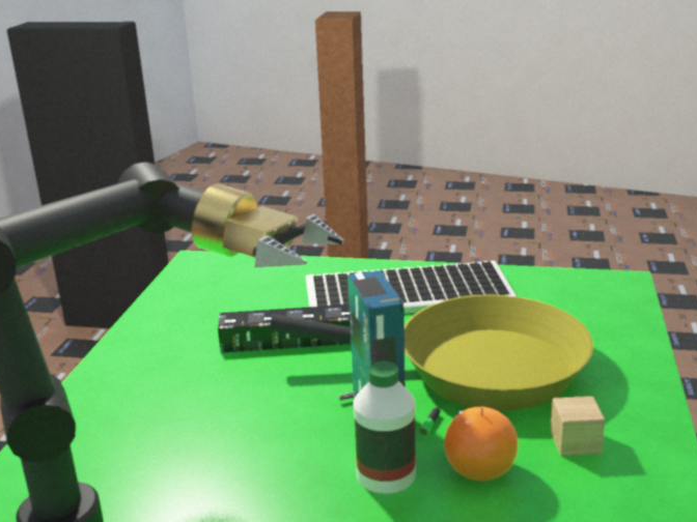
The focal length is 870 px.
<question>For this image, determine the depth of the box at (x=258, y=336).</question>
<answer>About 117.1cm from the camera.</answer>
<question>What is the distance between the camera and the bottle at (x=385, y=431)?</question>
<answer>Looks like 87.0cm.</answer>
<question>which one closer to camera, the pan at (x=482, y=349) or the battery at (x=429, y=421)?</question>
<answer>Going with the battery.</answer>
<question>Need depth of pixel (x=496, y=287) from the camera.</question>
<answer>It's roughly 128.7cm from the lens.</answer>
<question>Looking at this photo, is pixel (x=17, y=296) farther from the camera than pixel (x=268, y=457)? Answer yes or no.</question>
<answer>no</answer>
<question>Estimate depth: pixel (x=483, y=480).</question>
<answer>Its depth is about 89.6cm.</answer>
